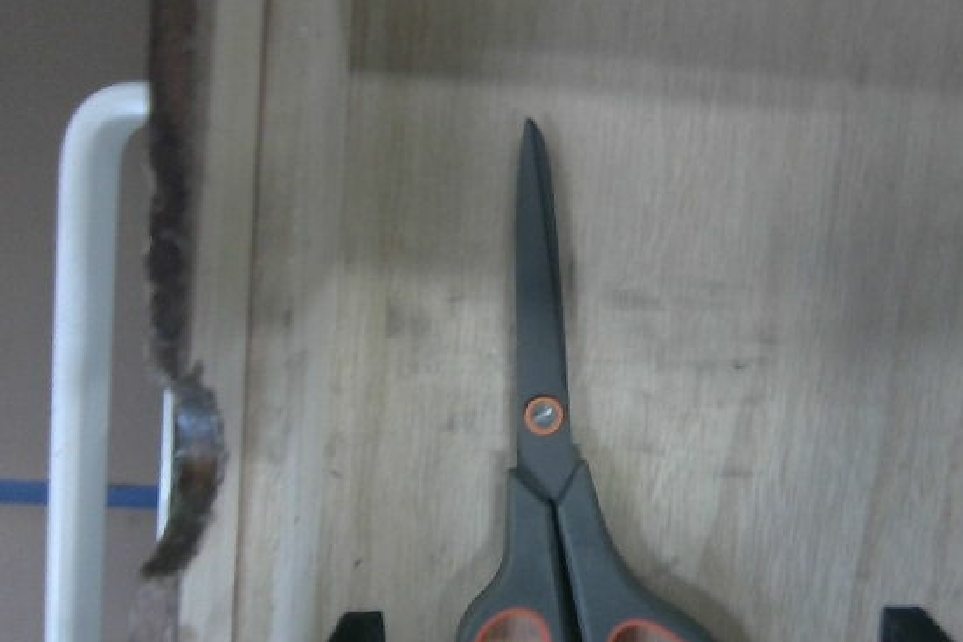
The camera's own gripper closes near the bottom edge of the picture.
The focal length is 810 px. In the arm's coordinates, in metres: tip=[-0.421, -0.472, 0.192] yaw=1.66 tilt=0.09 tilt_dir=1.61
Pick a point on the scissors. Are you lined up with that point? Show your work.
Scissors: pixel (565, 583)
Going straight down, the gripper lands at: (588, 517)
Error right in the picture ≈ -0.007 m
Error up in the picture ≈ -0.019 m
Picture right, in the arm's axes = (cos(yaw), sin(yaw)) = (cos(1.66), sin(1.66)) = (-0.089, 0.996)
Picture up, in the arm's axes = (-sin(yaw), cos(yaw)) = (-0.996, -0.089)
Move = error right · picture right + error up · picture up = -0.007 · (-0.089, 0.996) + (-0.019) · (-0.996, -0.089) = (0.020, -0.005) m
Goal = tip + move = (-0.421, -0.472) + (0.020, -0.005) = (-0.401, -0.477) m
Distance to move = √(0.020² + (-0.005)²) = 0.021 m
Lined up (within 0.02 m)? 0.021 ≥ 0.02, so no
